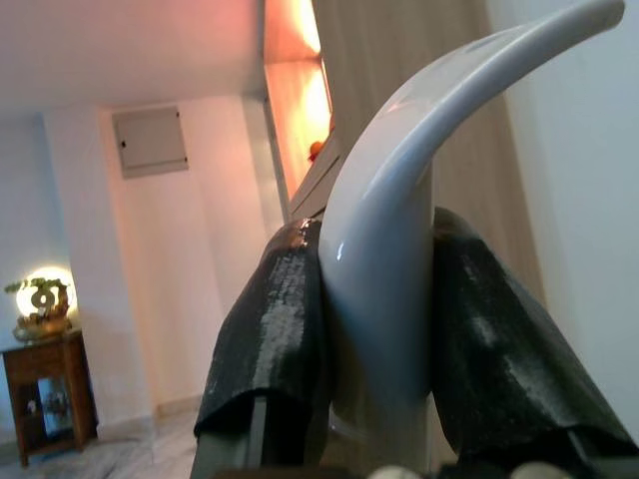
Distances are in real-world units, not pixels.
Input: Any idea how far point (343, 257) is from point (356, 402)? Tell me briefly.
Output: Best guess: 2.8 cm.
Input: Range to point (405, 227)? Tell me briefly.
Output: About 6.1 cm from the camera.
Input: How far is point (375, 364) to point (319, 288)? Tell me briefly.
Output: They're about 1.6 cm apart.
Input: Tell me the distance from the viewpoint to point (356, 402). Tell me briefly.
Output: Looks like 7.2 cm.
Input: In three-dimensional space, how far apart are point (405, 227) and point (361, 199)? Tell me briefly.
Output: Around 0.8 cm, point to point.
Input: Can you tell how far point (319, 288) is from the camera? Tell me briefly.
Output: Close to 6.6 cm.
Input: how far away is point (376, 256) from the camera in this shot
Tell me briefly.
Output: 6.2 cm or so.
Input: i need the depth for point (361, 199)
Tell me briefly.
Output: I'd say 6.2 cm.
